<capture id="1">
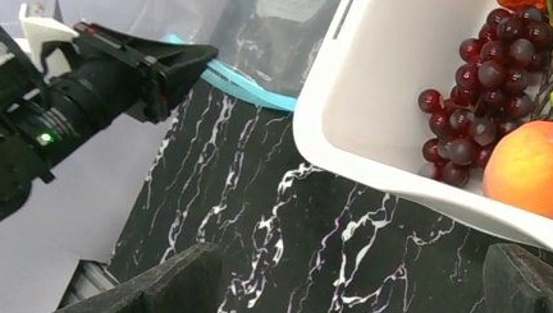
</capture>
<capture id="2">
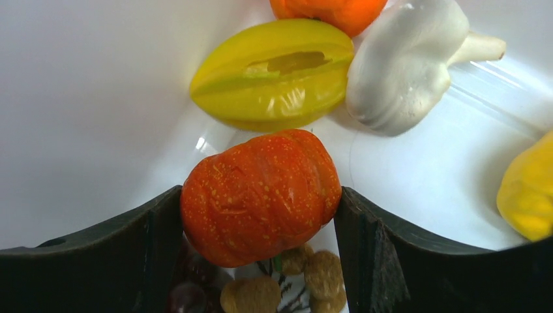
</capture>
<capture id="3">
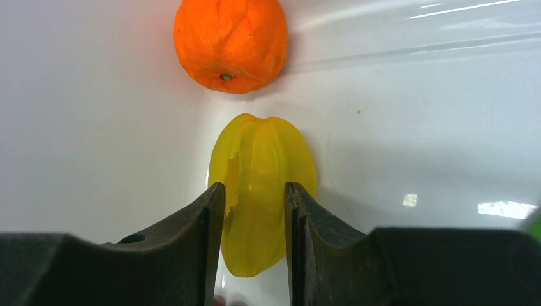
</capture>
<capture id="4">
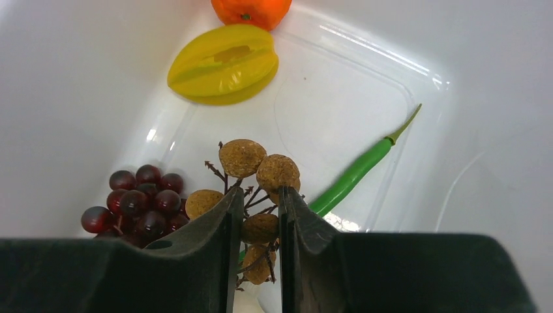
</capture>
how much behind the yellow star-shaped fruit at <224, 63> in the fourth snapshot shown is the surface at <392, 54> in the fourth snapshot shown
0.053 m.

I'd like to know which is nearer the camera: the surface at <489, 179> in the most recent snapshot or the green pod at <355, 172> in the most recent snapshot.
Closer: the surface at <489, 179> in the most recent snapshot

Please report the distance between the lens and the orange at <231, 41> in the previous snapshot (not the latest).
Approximately 0.153 m.

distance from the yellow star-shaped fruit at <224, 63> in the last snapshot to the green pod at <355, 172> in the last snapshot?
Around 0.146 m.

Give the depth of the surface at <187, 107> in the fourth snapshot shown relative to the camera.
Estimated at 0.265 m.

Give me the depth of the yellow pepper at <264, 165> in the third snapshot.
I'd estimate 0.136 m.

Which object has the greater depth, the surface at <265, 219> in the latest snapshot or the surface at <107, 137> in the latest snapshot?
The surface at <107, 137> in the latest snapshot is the farther one.

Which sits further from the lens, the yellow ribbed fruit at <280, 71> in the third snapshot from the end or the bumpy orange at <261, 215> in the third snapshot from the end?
The yellow ribbed fruit sits farther back.

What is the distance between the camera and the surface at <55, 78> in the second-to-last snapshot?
0.140 m from the camera.

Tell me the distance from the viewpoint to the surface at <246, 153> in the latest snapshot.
That's 0.152 m.

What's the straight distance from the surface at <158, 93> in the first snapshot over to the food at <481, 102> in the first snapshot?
Somewhere around 0.302 m.

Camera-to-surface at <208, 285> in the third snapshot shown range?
Maybe 0.099 m.

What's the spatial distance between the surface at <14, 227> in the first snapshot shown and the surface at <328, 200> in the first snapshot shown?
About 0.420 m.

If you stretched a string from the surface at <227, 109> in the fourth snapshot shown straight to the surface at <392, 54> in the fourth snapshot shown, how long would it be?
About 0.171 m, straight-line.

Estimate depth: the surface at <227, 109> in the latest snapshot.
The depth is 0.267 m.

